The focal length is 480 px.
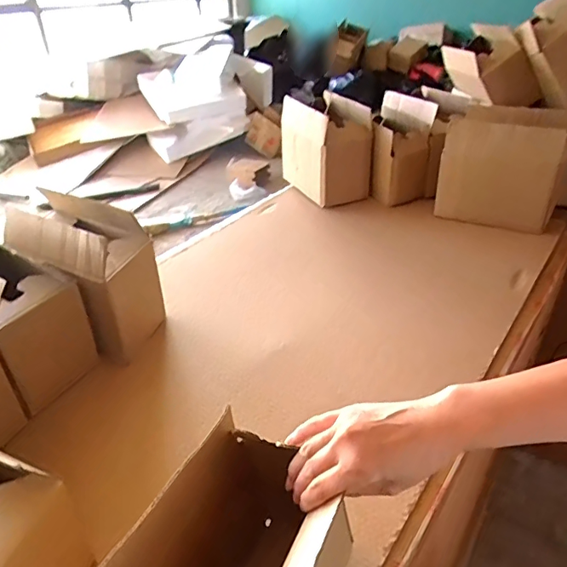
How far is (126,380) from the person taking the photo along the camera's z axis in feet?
2.395

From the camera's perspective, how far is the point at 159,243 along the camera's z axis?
2743 millimetres

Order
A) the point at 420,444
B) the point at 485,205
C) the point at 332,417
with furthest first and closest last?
the point at 485,205 > the point at 332,417 > the point at 420,444

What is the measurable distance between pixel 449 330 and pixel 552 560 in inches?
27.62

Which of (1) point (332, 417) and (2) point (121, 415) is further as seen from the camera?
(2) point (121, 415)

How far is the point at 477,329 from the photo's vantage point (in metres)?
1.005

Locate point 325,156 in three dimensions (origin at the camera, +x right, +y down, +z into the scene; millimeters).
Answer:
(101, -305, 1145)

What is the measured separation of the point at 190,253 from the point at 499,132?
0.709m

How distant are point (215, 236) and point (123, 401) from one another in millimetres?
493

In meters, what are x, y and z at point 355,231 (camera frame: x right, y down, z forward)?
(0.175, -0.126, 1.165)

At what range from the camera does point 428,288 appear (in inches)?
40.89

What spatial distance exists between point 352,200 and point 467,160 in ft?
0.952

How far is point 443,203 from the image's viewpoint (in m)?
1.353

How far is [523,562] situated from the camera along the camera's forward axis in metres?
1.205

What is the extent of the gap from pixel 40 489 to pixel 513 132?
104.8 cm

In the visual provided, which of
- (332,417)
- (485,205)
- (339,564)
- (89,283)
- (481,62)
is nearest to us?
(332,417)

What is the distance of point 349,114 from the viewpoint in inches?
47.72

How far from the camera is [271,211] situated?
3.984ft

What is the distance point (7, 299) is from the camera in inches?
25.06

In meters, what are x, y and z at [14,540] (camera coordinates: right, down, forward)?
(-0.225, 0.215, 0.401)

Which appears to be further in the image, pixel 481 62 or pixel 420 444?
pixel 481 62

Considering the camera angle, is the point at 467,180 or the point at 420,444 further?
the point at 467,180

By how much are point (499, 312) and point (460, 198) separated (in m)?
0.459
